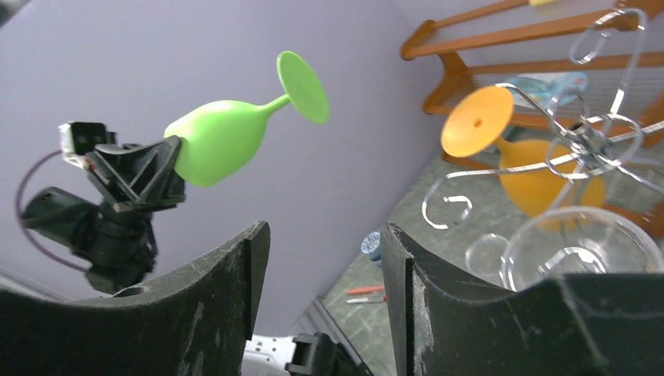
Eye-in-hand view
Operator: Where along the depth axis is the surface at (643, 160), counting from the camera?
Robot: About 20.9 inches
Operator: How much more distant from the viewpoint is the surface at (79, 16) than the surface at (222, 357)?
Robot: About 21.7 inches
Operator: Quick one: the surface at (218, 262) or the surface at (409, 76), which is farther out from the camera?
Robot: The surface at (409, 76)
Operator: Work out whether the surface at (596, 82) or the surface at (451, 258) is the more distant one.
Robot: The surface at (451, 258)
